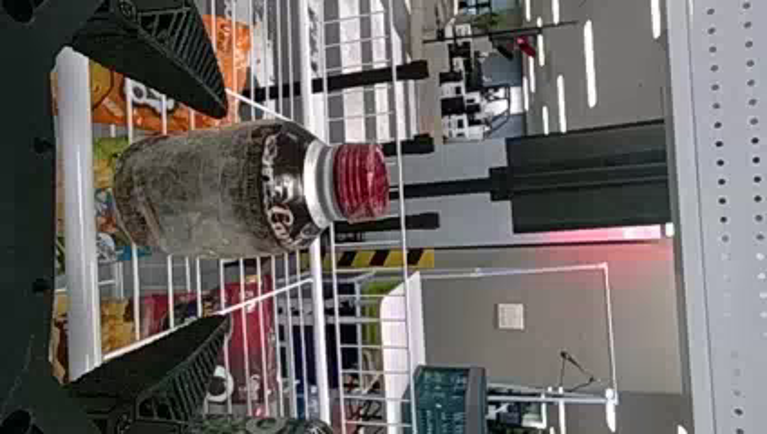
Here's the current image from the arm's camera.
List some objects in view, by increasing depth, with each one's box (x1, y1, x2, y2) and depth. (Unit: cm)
- plastic bottle with red cap: [114, 121, 389, 257], 16.4 cm
- dark teal basket: [402, 365, 487, 434], 119.6 cm

